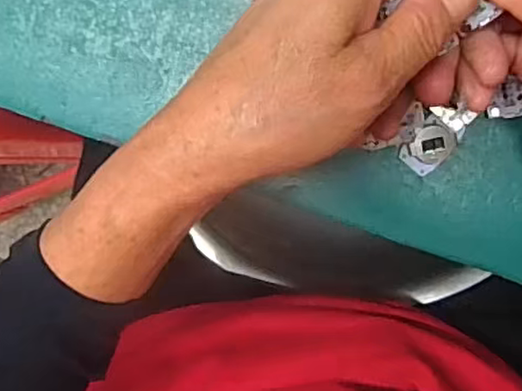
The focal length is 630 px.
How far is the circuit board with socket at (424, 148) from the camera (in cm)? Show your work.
Edges: (447, 125), (409, 168)
Physical span ≈ 2.6 cm
Span in the image = √((447 - 409)² + (168 - 125)²) = 57 px
Distance = focal length · physical span / span in the image = 630 · 2.6 / 57 = 28.7 cm
